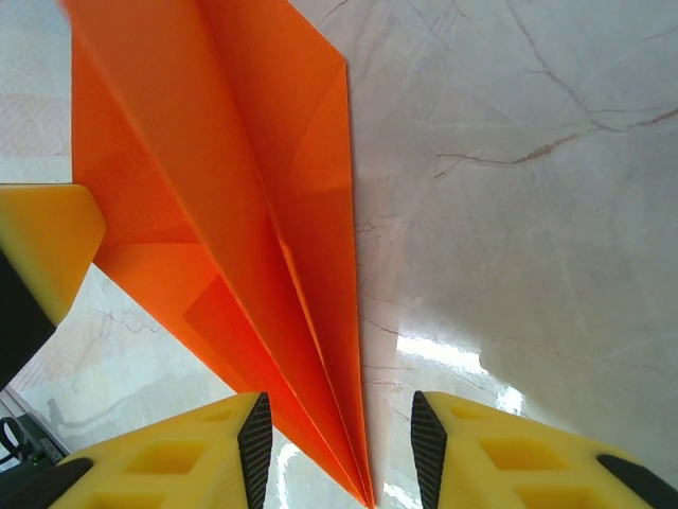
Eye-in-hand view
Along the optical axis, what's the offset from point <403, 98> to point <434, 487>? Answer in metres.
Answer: Approximately -0.030 metres.
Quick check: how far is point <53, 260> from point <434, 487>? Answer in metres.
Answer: Approximately 0.100 metres.
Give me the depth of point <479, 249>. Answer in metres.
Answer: Approximately 0.098 metres.
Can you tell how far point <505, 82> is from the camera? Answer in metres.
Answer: Approximately 0.087 metres.
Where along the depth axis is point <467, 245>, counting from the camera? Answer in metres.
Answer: Approximately 0.100 metres.
